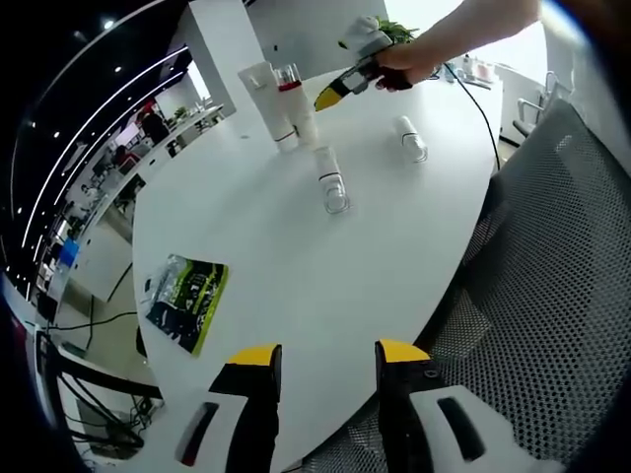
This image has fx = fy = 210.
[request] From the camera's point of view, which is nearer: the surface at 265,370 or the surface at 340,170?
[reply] The surface at 265,370.
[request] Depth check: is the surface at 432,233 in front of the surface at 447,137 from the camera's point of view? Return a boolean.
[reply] True
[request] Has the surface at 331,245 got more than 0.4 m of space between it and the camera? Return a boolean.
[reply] False
